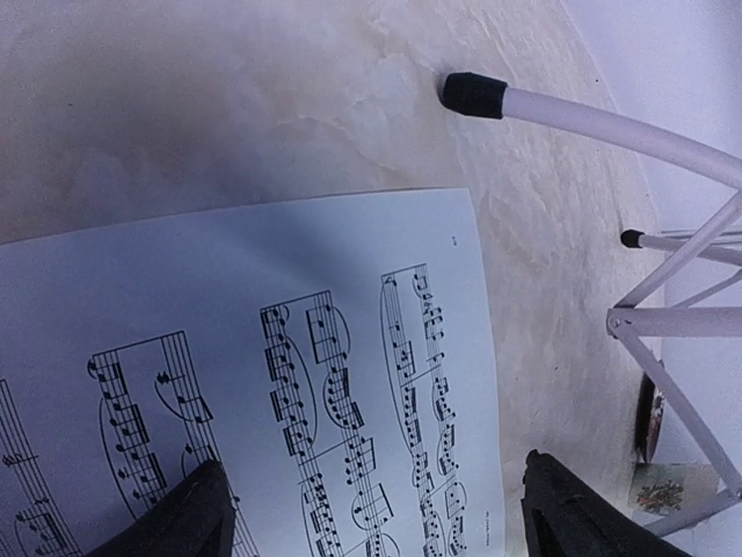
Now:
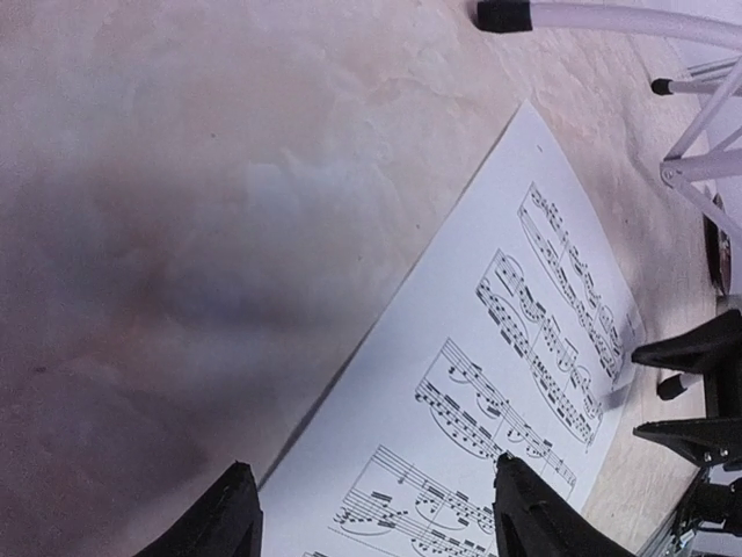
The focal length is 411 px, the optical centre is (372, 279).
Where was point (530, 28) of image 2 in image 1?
[499, 116]
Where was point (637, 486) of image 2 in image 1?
out of view
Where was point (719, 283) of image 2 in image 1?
[642, 451]
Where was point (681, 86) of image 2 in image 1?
[651, 240]
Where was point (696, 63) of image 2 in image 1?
[671, 228]
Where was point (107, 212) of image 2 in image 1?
out of view
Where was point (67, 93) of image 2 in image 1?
out of view
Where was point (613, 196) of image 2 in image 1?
[548, 337]
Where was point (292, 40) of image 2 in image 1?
[212, 37]
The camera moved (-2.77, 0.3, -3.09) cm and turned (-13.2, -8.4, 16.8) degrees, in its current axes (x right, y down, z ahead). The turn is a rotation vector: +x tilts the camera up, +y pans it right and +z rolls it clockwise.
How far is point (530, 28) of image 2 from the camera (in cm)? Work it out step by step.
In image 1: (499, 116)
Lens distortion: too large to triangulate
Depth ≈ 16.1 cm
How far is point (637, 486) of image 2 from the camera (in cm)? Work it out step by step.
In image 1: out of view, so can't triangulate
Depth ≈ 27.8 cm
